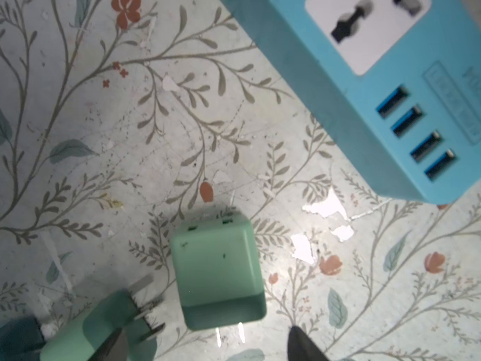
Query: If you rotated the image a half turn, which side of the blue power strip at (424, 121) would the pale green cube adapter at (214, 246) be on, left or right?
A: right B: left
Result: A
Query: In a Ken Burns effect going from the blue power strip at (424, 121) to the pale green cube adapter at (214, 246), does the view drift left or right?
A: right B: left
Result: B
